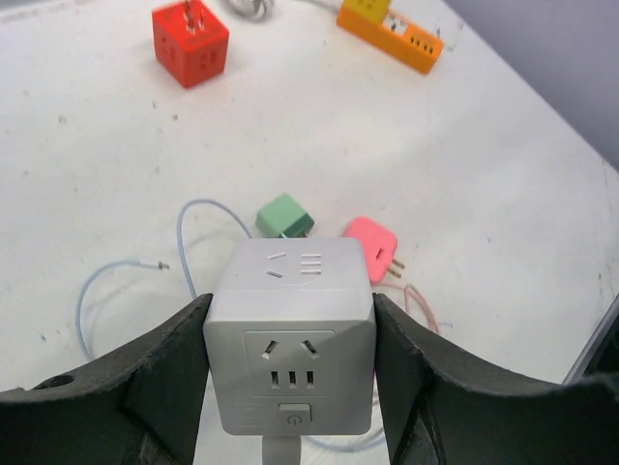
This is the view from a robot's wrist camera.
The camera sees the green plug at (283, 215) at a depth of 370 millimetres.
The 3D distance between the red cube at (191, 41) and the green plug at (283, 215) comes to 206 millimetres.
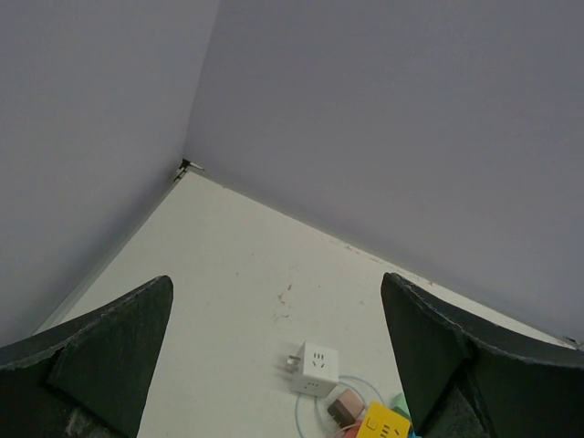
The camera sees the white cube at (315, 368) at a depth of 537 millimetres.
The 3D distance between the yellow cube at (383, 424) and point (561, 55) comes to 645 millimetres.
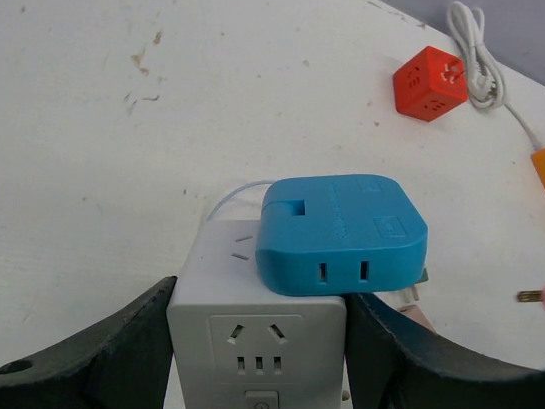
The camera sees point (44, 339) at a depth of 261 millimetres.
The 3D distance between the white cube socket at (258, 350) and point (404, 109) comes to 420 millimetres.
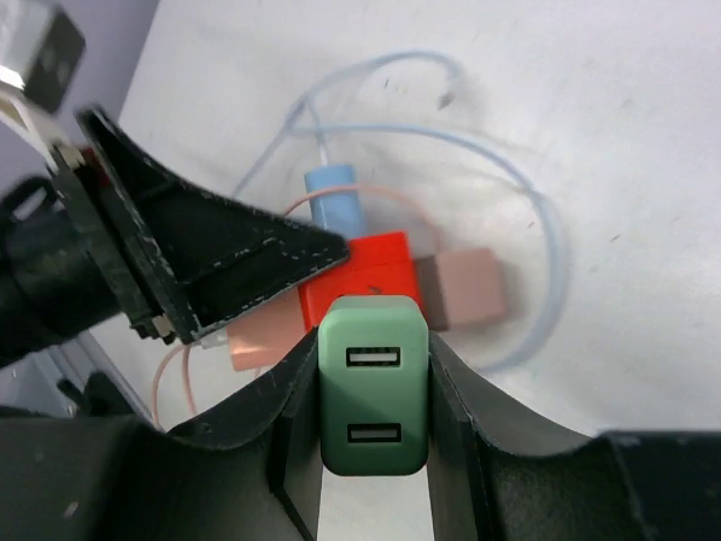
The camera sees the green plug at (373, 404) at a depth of 109 millimetres.
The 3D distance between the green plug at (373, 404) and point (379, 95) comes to 274 millimetres.
